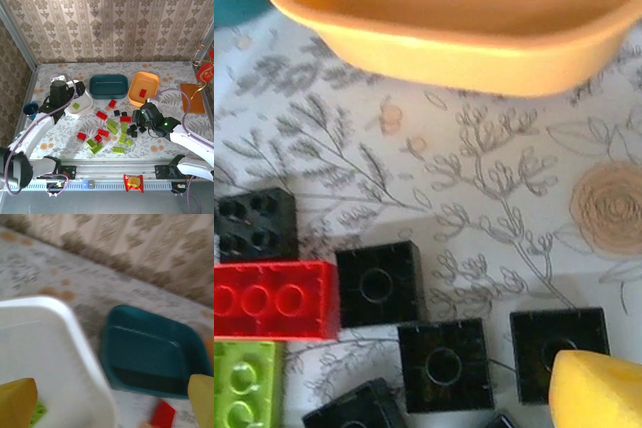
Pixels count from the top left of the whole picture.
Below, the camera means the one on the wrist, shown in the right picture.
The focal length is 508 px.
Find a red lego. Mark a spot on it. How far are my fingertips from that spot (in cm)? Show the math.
Where the fingertips would meet: at (370, 380), depth ≈ 9.3 cm
Red lego: at (263, 300), depth ≈ 21.5 cm
Ahead = object depth - fingertip depth = 21.5 - 9.3 = 12.2 cm
Right of the fingertips ≈ -4.4 cm
Down from the fingertips ≈ 1.2 cm
Total distance = √(ahead² + right² + down²) = √(12.2² + (-4.4)² + 1.2²) = 13.0 cm
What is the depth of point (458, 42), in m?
0.169
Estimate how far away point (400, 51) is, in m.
0.195
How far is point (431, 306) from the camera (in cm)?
21.3
